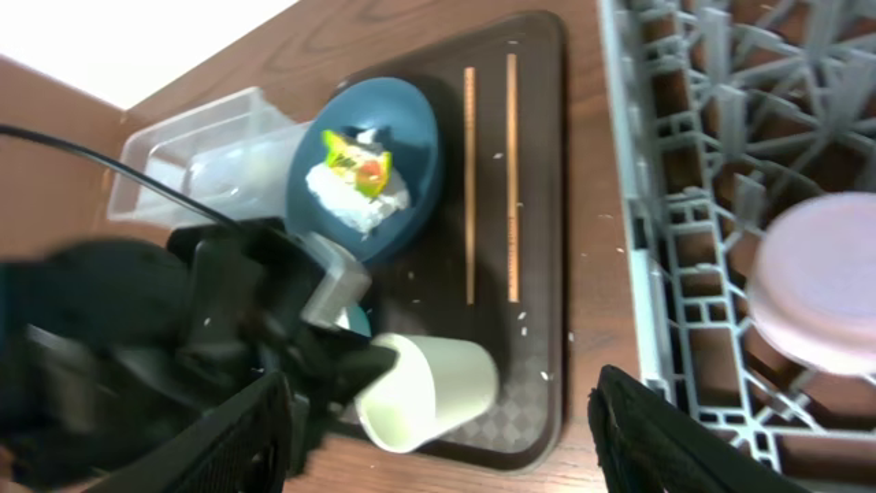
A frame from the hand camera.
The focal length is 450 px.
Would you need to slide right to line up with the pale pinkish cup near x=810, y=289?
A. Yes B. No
A.
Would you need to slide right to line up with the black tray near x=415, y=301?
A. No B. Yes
A.
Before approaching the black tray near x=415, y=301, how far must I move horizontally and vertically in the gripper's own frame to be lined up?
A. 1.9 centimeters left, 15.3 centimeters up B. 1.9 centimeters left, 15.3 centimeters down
B.
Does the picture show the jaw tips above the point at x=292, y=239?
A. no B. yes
A.
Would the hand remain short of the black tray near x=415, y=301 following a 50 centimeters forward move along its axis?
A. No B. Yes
A.
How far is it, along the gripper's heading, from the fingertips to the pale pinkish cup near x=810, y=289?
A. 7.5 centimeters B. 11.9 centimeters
A.
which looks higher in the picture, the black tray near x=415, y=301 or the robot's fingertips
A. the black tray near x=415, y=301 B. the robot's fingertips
A.
